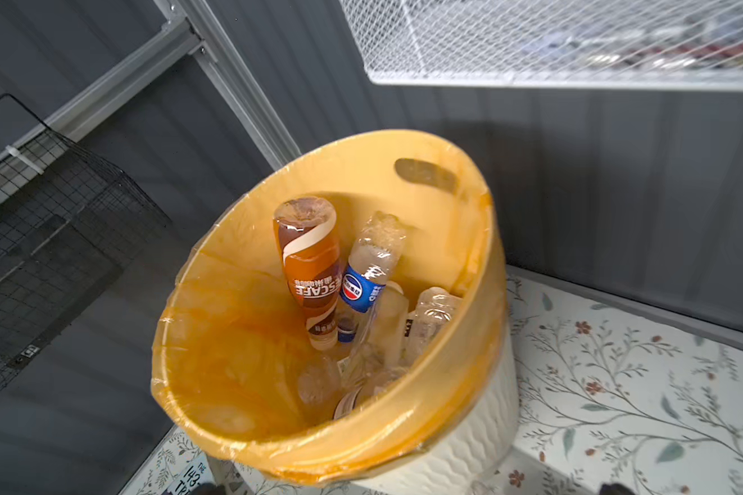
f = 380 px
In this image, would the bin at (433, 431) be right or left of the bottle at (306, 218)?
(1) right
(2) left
(1)
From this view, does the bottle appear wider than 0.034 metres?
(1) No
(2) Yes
(2)
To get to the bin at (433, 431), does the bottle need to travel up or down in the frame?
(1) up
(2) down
(2)
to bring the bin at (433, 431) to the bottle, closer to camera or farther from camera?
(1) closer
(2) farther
(2)
